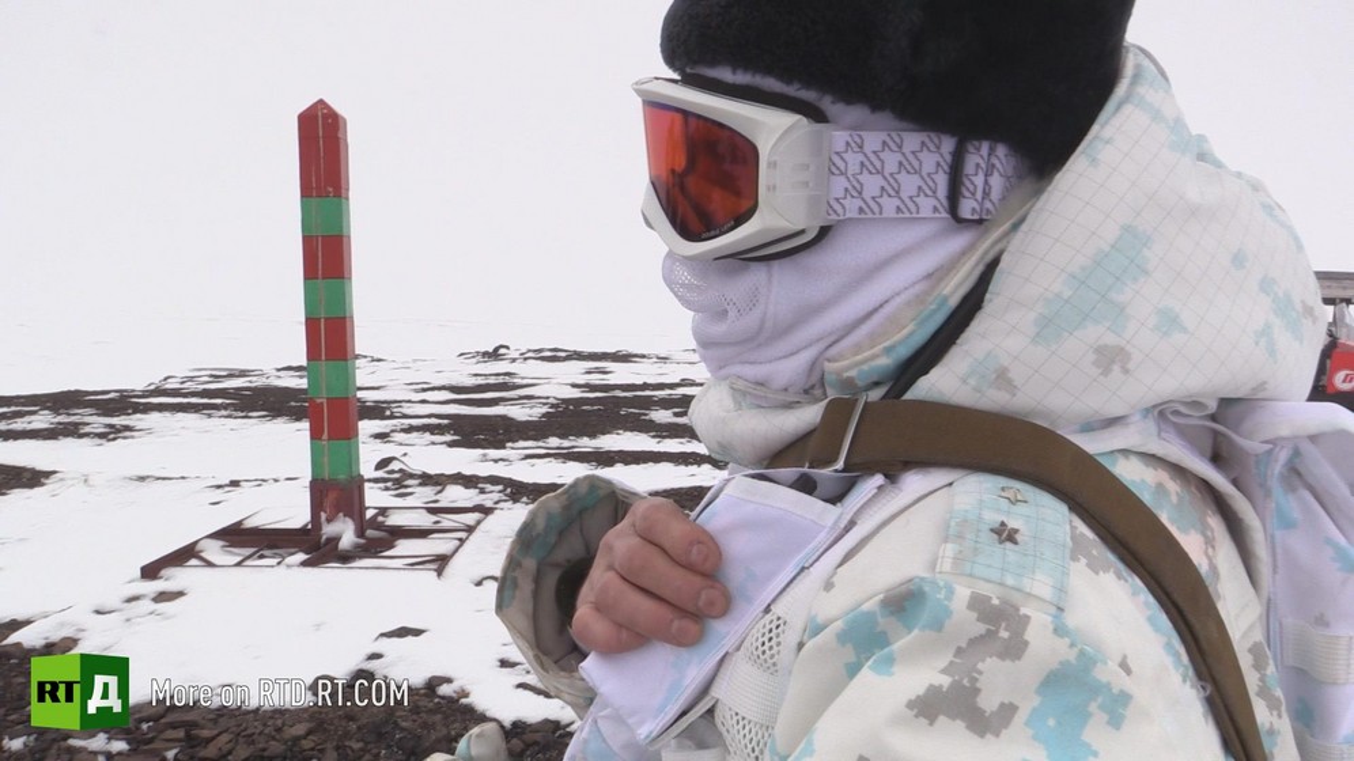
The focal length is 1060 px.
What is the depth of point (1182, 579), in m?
0.468
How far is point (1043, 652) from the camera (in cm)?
41.6
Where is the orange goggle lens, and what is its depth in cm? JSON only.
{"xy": [700, 171], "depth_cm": 61.1}
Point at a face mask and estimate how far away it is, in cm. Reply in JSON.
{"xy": [813, 281], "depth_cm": 57.0}
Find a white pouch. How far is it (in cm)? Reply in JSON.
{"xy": [751, 580], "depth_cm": 53.7}
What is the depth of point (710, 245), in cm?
59.1
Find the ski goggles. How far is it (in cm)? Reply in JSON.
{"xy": [795, 173], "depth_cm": 56.2}
